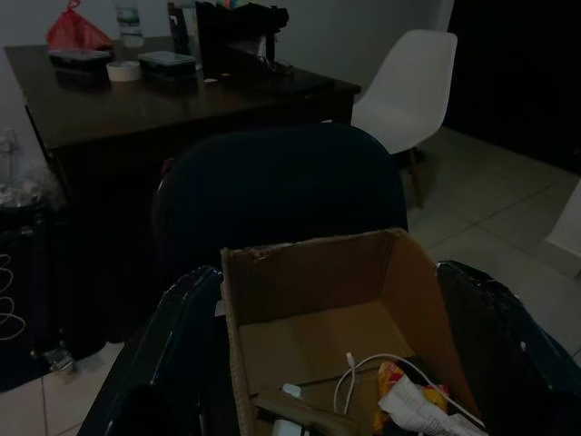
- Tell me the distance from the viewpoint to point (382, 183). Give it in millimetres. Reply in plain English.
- In camera coordinates, point (382, 183) has a depth of 626 mm.
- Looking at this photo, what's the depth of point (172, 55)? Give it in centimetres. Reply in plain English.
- Looking through the camera, point (172, 55) is about 97.2 cm away.
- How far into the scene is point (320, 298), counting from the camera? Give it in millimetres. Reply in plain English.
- Relative to the camera, point (320, 298) sits at a depth of 665 mm.
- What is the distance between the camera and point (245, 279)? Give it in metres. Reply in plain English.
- Point (245, 279) has a depth from the camera of 0.591 m.
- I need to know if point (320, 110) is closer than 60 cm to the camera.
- no
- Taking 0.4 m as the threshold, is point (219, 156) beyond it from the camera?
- yes
